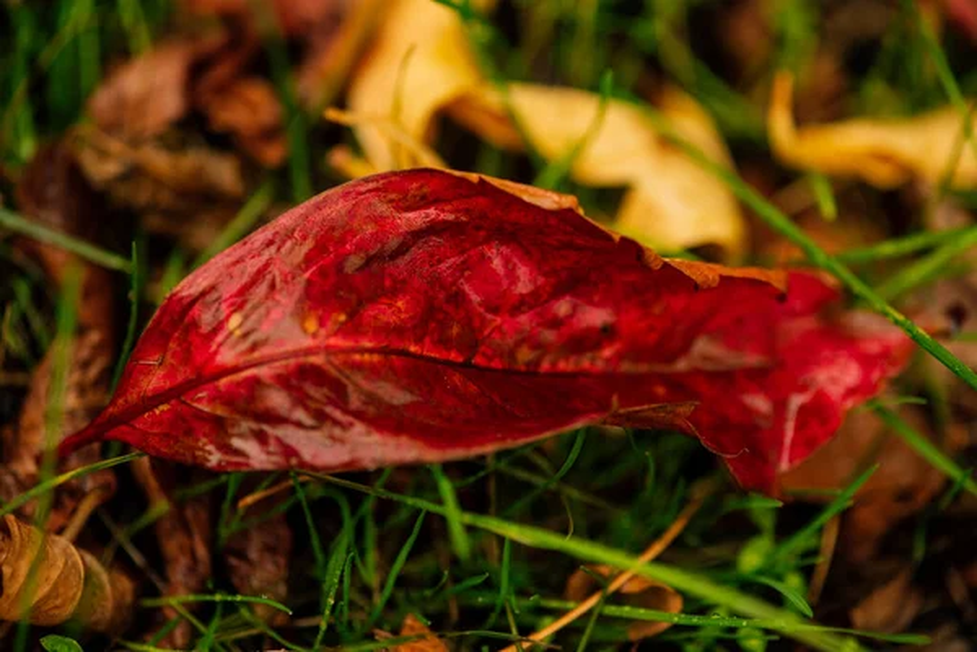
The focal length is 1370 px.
Q1. Let me know the depth of the red leaf at pixel (479, 339). (Unit: inches) Leave out the unit.
A1. 5.1

Q2. How much farther from the camera is the spot at pixel (12, 140) than the green grass blade at pixel (132, 310)? (Unit: inches) Leave out the unit.
A2. 1.0

Q3. What's the depth of the yellow leaf fragment at pixel (622, 158) in this frame? (Unit: inches) Leave out the unit.
A3. 6.7

Q4. What's the range from the camera to the spot at pixel (67, 302)? (Unit: inches) Leave out the unit.
A4. 5.9

Q5. Please report the distance between the lens and the spot at pixel (624, 524). (Unit: inches) Leave out the unit.
A5. 5.8

